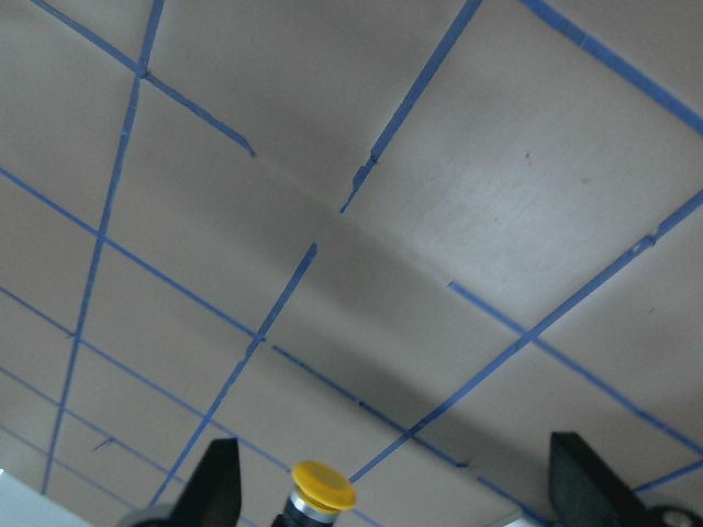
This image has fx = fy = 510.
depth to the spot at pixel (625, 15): 0.36 m
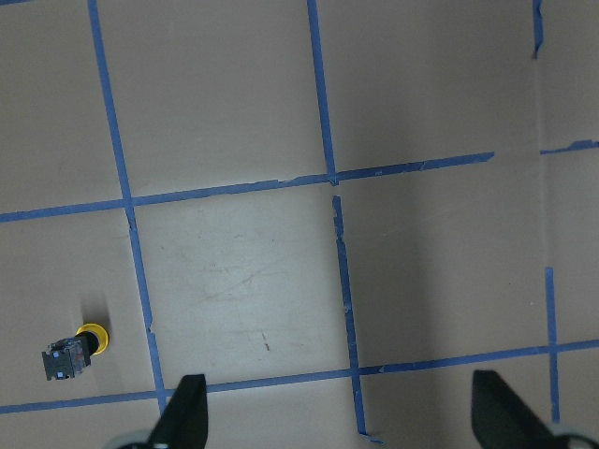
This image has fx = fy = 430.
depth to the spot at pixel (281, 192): 0.50 m
